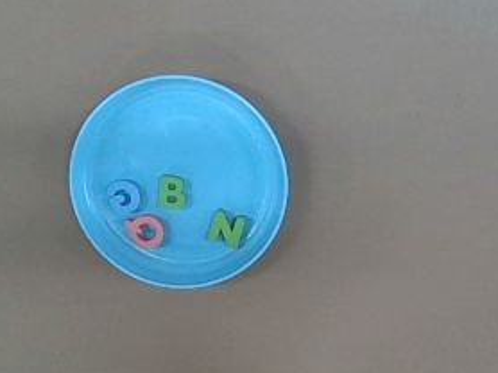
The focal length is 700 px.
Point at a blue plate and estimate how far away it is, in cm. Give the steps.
Location: (178, 169)
Endpoints: (70, 182), (287, 182)
Span in pixels = 287 - 70 = 217 px
Physical span ≈ 19.7 cm
Depth = focal length · physical span / span in pixels = 700 · 19.7 / 217 = 63.5 cm
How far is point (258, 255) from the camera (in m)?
0.63
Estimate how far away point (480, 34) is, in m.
0.62
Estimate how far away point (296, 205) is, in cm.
65.2
